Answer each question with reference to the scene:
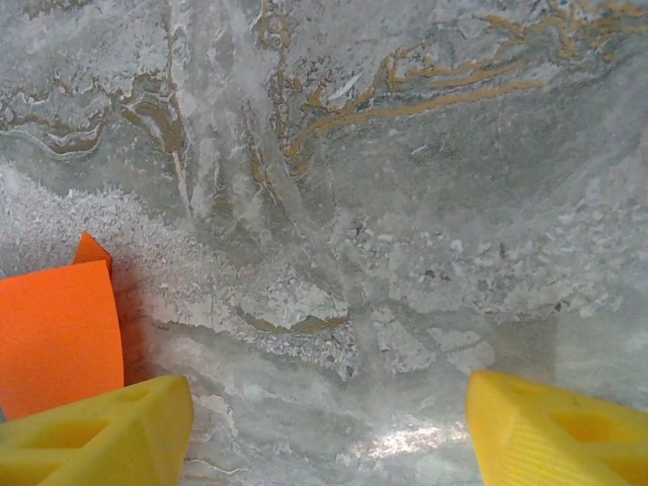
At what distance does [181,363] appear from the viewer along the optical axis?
147 mm

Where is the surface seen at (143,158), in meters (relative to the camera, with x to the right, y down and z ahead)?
(-0.065, -0.030, 0.140)

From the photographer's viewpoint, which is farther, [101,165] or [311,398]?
[101,165]

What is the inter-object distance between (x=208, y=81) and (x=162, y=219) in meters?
0.050

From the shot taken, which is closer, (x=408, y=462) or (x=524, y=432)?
(x=524, y=432)

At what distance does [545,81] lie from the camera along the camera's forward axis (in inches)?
3.41

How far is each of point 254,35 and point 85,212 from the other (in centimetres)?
9.9

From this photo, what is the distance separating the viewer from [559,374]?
9.5 centimetres

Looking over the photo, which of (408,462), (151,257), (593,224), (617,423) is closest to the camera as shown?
(617,423)

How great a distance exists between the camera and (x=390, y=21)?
98mm

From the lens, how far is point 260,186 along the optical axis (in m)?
0.121

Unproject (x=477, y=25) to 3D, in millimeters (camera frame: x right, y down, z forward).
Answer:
(35, -50, 90)

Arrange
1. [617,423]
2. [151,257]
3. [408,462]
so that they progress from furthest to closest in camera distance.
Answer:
[151,257], [408,462], [617,423]

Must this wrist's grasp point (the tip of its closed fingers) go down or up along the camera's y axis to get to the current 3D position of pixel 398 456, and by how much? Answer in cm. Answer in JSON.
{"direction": "down", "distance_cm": 2.7}

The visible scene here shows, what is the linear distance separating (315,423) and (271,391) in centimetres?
1.8

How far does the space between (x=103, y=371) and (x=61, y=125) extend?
0.098 metres

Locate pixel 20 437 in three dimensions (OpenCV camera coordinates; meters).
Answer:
(-0.050, 0.032, 0.064)

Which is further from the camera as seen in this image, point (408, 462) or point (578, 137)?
point (408, 462)

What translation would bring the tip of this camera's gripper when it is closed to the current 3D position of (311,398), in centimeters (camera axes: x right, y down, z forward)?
(-0.6, 1.4, 3.2)

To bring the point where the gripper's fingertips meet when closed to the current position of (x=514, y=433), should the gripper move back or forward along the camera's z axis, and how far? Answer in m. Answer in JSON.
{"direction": "back", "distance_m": 0.022}

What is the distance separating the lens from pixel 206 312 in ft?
0.453

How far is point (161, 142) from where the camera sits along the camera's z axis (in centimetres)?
13.5

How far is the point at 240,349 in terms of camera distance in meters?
0.134

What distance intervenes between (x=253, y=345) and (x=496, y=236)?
83 mm

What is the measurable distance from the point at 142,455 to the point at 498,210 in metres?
0.091

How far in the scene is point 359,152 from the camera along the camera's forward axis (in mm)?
107

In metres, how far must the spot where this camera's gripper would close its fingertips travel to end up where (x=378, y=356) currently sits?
0.025
